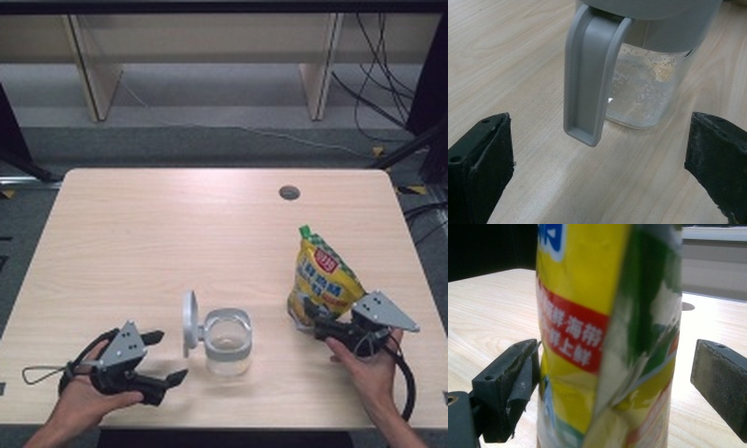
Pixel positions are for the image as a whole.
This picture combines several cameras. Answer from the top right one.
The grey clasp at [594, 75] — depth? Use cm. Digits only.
11.0
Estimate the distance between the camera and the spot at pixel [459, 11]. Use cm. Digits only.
25.7
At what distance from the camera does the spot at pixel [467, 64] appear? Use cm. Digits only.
20.5
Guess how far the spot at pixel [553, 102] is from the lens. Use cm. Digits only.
18.6
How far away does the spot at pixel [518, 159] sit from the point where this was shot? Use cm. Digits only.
15.3
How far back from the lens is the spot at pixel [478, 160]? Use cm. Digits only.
6.9
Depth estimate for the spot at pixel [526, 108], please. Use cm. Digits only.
18.0
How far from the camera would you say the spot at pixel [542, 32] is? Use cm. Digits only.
24.3
